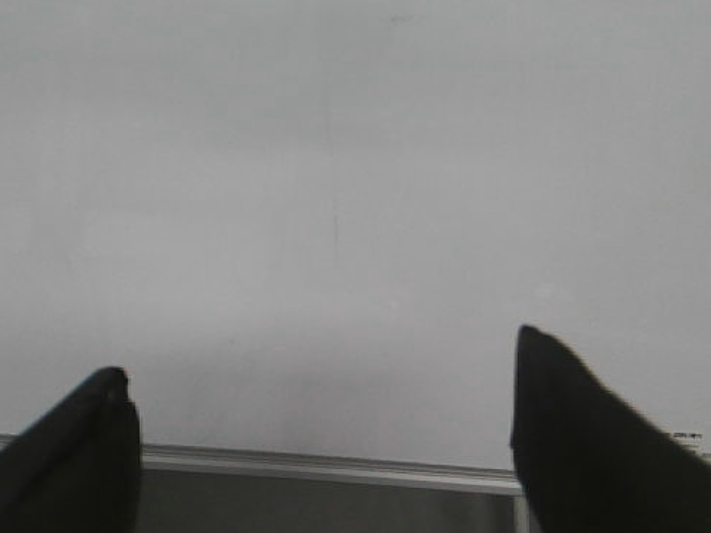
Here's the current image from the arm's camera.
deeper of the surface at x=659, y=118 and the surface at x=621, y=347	The surface at x=621, y=347.
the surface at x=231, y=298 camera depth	13.8 in.
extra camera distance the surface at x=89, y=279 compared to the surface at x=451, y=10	2.7 in.
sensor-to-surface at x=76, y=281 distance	13.6 in.
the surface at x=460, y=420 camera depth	15.5 in.
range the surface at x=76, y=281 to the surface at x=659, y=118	10.9 in.
